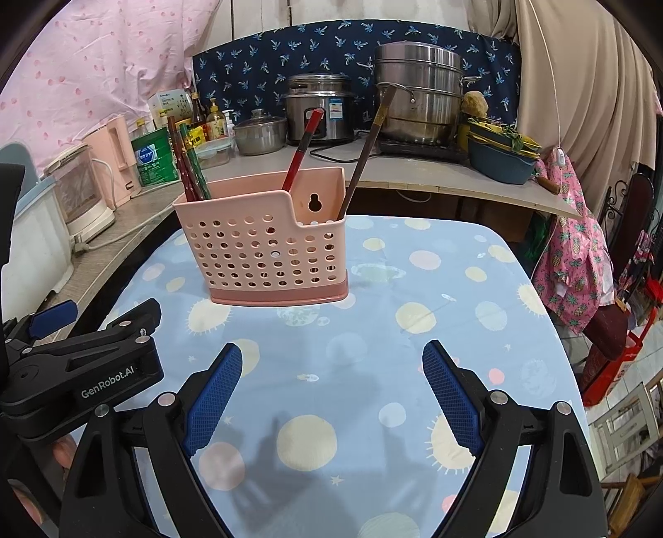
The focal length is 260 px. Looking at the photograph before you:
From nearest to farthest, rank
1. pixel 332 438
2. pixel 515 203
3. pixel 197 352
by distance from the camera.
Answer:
pixel 332 438 → pixel 197 352 → pixel 515 203

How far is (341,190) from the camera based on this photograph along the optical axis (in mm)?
271

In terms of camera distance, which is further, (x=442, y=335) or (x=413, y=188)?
(x=413, y=188)

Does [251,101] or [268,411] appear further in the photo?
[251,101]

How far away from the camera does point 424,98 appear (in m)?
0.540

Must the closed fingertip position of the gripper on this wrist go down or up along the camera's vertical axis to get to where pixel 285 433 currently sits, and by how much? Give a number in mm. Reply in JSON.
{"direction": "down", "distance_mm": 101}

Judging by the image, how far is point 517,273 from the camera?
0.330 m

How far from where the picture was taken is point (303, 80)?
0.630 meters

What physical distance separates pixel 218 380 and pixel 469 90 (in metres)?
1.191

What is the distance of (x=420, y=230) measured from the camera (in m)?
0.428

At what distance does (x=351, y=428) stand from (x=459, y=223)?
41.2 cm

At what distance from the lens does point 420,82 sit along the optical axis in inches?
20.25

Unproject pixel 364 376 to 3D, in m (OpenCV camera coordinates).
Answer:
(0.031, 0.096, 0.235)

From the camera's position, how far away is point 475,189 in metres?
0.517

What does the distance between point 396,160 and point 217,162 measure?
21.48 inches

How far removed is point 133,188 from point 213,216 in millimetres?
563

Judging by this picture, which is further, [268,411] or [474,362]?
[474,362]

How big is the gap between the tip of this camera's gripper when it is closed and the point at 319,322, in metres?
0.161

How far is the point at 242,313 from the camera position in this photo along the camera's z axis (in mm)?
304

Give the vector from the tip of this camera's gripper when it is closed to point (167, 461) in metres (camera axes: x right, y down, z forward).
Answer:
(-0.044, 0.012, -0.086)

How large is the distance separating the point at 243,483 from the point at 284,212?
251 mm

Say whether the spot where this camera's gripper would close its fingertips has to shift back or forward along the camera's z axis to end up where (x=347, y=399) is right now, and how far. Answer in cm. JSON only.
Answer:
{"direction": "forward", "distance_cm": 8.9}

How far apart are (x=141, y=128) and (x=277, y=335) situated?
3.239ft

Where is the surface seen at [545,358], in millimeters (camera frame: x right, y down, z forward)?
(255, 96, 217)

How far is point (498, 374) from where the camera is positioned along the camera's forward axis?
216mm

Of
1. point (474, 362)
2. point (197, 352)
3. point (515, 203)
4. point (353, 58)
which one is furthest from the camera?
point (353, 58)

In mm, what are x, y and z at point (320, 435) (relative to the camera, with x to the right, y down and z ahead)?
(-11, 137, 192)
